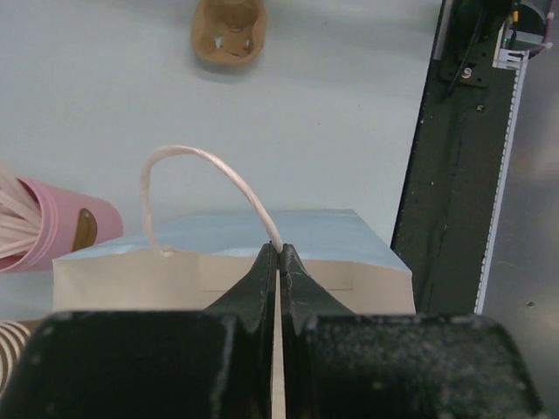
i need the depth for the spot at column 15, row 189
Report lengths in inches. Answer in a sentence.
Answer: The z-distance from the camera to the spot at column 15, row 189 is 14.1 in.
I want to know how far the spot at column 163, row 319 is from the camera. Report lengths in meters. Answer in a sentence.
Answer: Seen from the camera, the spot at column 163, row 319 lies at a depth of 0.034 m.
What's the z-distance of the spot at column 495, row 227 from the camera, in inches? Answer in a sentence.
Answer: The range from the camera to the spot at column 495, row 227 is 17.9 in.
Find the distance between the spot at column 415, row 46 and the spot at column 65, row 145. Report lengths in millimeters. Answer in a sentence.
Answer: The straight-line distance between the spot at column 415, row 46 and the spot at column 65, row 145 is 548 mm.
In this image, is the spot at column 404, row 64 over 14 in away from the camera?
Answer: yes
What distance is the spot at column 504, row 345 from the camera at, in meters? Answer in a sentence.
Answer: In this image, the depth of the spot at column 504, row 345 is roughly 0.031 m.
